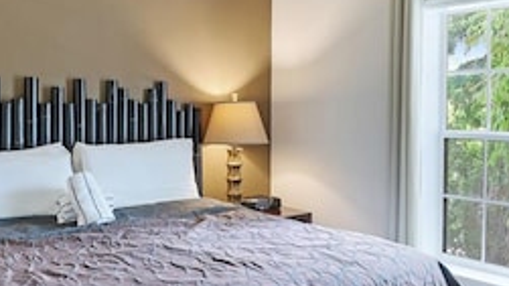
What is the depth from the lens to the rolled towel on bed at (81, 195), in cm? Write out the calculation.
Opposite edges: (55, 213), (114, 214)
True span parallel to the image plane ≈ 29.8 cm
Span in the image = √((114 - 55)² + (214 - 213)²) = 59 px
Focal length ≈ 620 px
Distance from the camera = focal length × true span / span in the image = 620 × 29.8 / 59 = 313.2 cm
